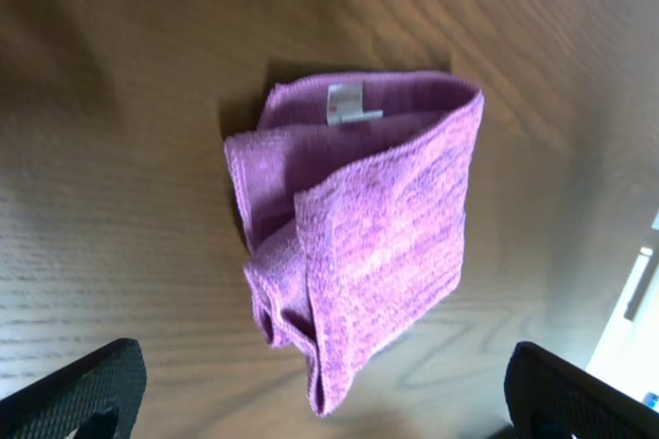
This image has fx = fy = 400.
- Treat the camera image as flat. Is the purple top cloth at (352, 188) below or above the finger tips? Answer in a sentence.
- The purple top cloth at (352, 188) appears above the finger tips in the camera image.
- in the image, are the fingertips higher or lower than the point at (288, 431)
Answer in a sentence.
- The fingertips are higher in the image.
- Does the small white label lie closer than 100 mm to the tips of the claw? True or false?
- false
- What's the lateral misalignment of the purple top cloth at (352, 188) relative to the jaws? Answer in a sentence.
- Measured sideways from the fingers, the position of the purple top cloth is 13 mm right.
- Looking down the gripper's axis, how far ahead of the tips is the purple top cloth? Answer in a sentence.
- Counting only the direction the gripper points, the purple top cloth is ahead of the jaw tips by 80 mm.
